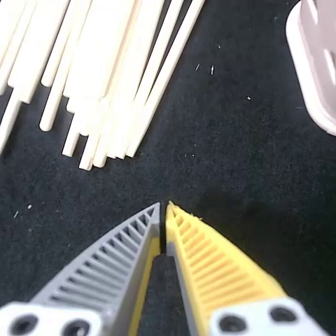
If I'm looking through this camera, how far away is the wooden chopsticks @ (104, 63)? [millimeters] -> 163
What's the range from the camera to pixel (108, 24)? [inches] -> 6.6
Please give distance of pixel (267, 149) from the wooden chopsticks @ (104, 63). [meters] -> 0.092
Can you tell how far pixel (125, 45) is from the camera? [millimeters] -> 163
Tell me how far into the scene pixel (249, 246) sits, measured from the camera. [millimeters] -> 138
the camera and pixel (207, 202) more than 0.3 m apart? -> nope
